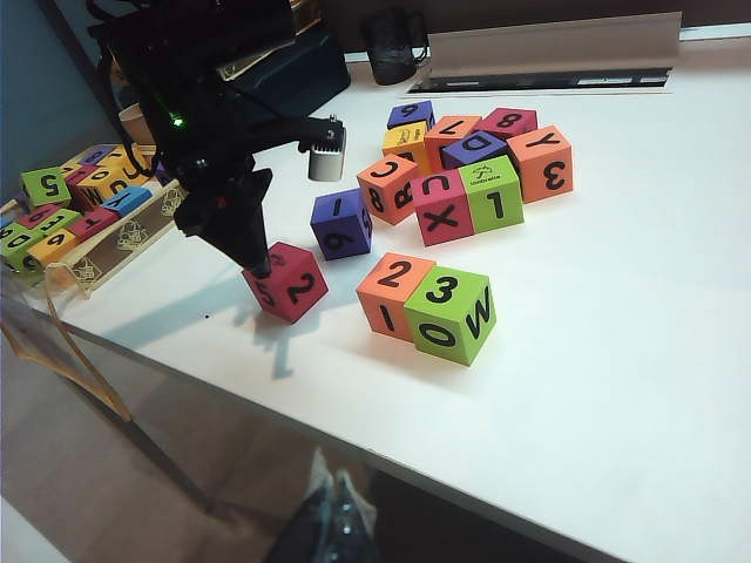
Figure out whether the lime green block at 450,310 lies left or right of the hand.
(a) right (b) left

(a) right

What's the approach distance from the fingertips to the lime green block at 450,310?
(a) 0.259 meters (b) 0.069 meters (c) 0.134 meters

(a) 0.259 meters

Sideways, where's the orange block at 394,278 compared to the fingertips?

right by 0.013 meters

